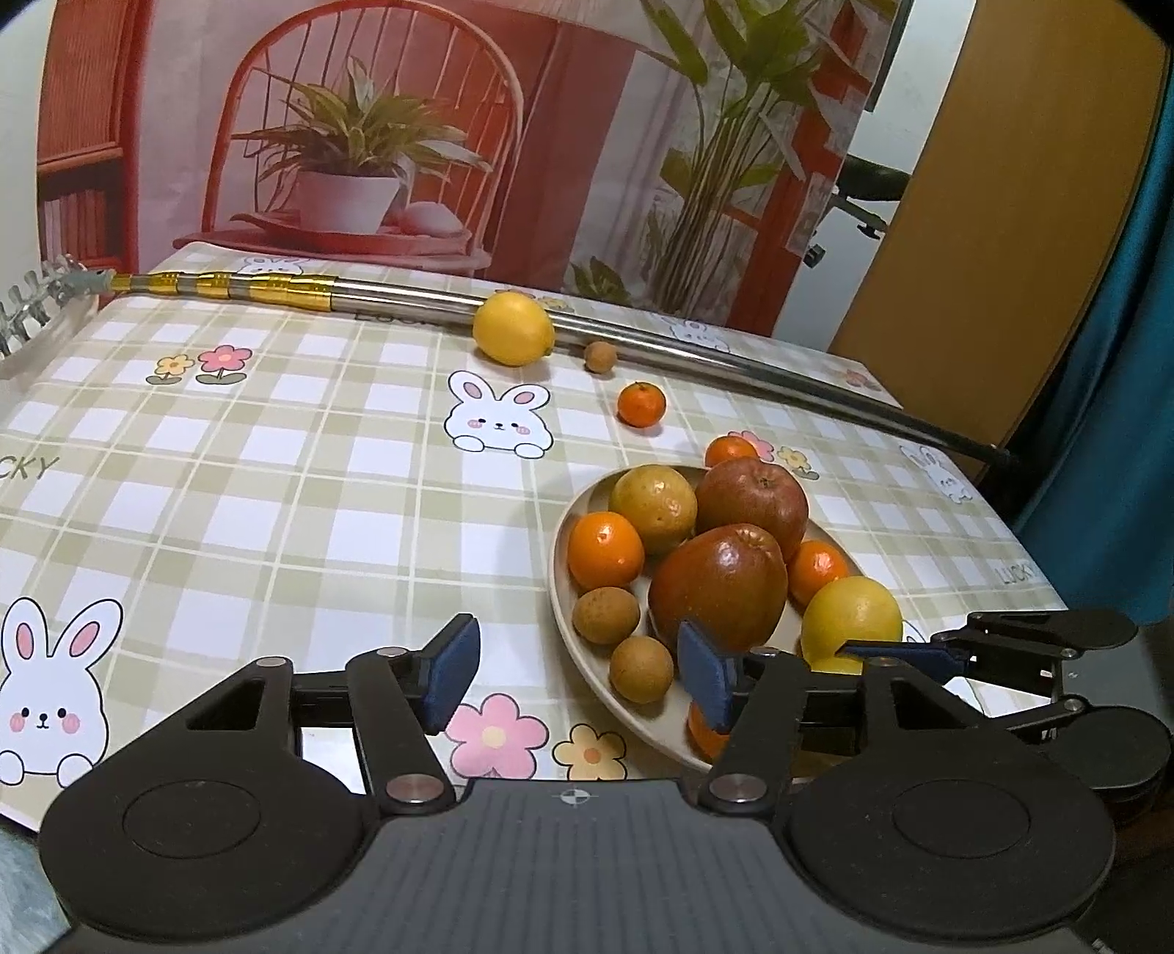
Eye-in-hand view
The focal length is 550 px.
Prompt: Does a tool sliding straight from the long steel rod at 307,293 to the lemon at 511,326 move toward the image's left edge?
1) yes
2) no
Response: 2)

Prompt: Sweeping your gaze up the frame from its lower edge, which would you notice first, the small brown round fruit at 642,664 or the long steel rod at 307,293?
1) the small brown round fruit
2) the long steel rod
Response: 1)

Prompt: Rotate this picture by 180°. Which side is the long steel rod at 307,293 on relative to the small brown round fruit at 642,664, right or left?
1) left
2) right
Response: 2)

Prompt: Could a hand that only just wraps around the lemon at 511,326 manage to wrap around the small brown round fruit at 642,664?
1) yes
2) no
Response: 1)

